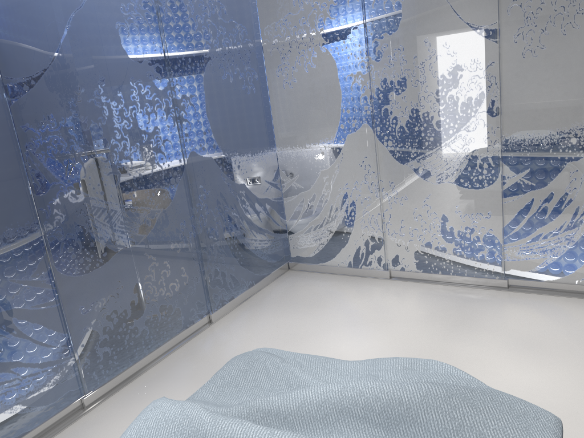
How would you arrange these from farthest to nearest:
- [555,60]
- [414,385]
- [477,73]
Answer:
1. [477,73]
2. [555,60]
3. [414,385]

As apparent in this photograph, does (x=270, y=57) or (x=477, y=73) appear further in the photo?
(x=270, y=57)

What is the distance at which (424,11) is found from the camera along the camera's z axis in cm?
329

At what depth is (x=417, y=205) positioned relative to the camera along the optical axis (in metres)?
3.70

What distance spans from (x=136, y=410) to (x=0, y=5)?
2.10 metres

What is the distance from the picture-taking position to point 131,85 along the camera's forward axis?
2962 mm

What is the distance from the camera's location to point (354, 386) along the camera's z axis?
5.48 ft

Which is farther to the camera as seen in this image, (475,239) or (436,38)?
(475,239)

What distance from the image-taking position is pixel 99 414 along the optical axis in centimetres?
271

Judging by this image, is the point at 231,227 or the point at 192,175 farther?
the point at 231,227

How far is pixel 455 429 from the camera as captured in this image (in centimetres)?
150

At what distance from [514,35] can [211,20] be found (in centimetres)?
197

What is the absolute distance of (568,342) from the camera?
2.80 meters

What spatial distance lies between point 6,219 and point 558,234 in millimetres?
3205

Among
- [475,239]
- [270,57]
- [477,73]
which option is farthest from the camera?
[270,57]

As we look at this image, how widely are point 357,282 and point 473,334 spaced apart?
1141 millimetres

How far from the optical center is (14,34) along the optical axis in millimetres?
2375

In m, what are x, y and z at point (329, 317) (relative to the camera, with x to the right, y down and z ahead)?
(0.26, 0.67, 3.47)

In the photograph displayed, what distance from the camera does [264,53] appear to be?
13.0 feet

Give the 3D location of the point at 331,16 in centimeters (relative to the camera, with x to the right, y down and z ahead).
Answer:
(28, -144, 360)

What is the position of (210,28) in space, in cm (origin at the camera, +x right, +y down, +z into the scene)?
(-56, -131, 350)

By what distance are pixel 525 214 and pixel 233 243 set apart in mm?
2041

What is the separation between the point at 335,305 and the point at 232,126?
151 centimetres
